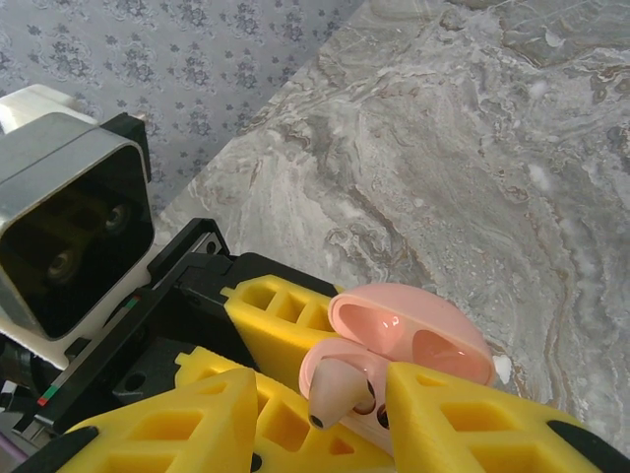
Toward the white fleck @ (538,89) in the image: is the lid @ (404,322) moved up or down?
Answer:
up
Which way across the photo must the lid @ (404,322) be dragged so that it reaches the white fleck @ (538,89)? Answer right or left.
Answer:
right
